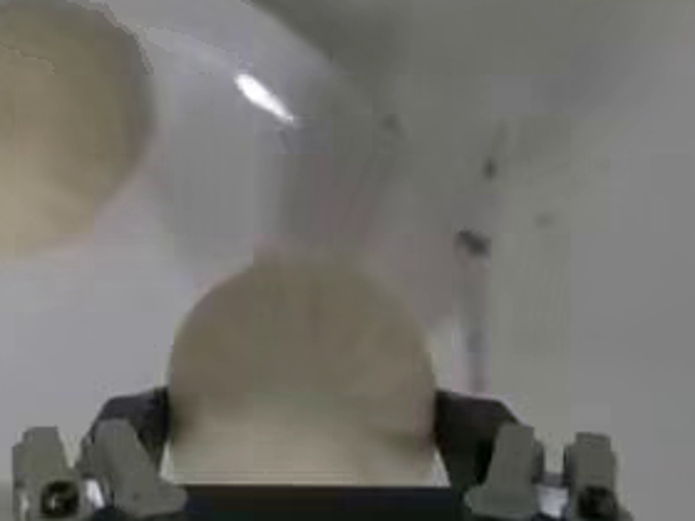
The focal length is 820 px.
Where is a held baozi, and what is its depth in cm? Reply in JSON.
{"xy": [299, 373], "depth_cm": 21.8}
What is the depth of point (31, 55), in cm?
29.9
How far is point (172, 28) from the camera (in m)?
0.314
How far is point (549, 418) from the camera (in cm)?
35.0
